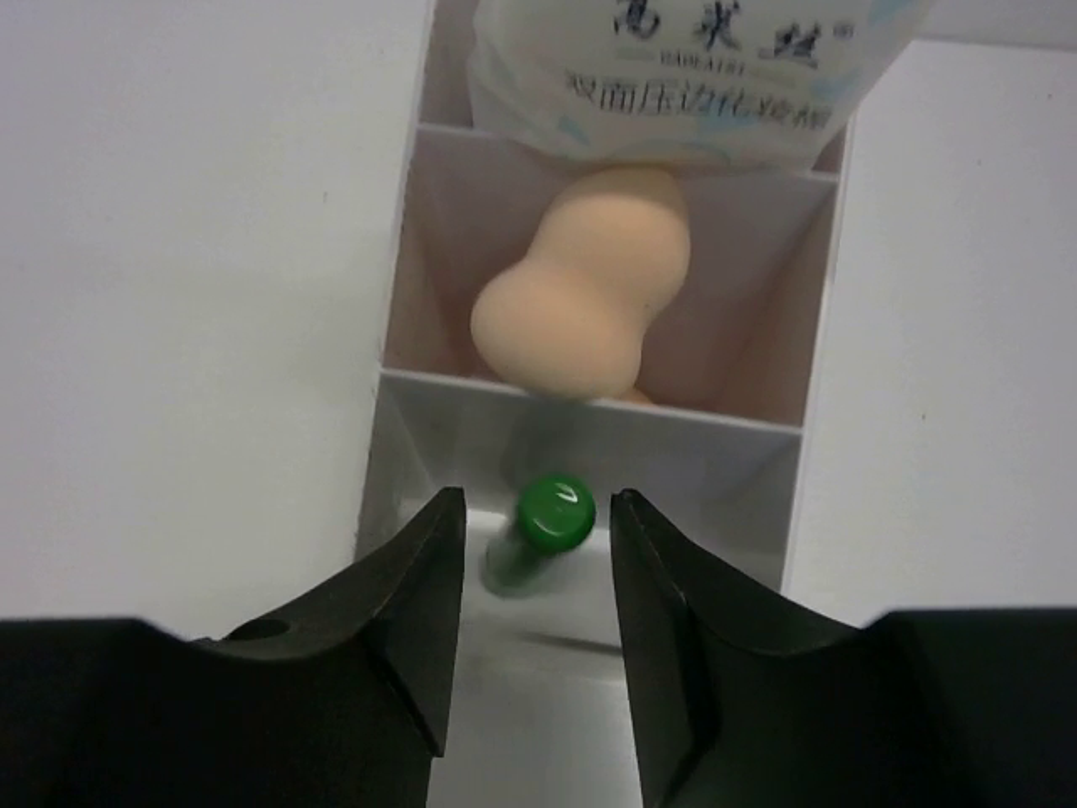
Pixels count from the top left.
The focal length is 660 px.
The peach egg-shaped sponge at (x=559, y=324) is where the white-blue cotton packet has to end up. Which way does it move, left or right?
left
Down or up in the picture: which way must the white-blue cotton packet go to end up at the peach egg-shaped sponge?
down
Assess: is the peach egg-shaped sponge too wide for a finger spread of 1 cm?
yes
